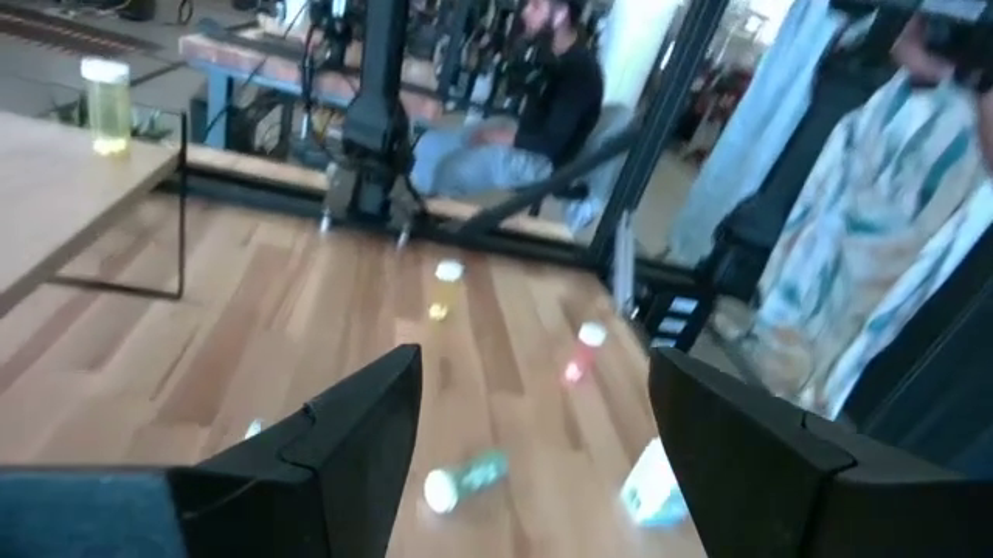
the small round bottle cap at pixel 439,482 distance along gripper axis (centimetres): 19.7
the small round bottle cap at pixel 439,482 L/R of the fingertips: left
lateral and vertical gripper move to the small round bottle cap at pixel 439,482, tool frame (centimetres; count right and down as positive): [-5.5, 20.6]
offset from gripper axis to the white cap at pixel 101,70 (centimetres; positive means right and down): [-28.7, -7.7]
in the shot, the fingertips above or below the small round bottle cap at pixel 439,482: above
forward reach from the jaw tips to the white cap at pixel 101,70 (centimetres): 27.6
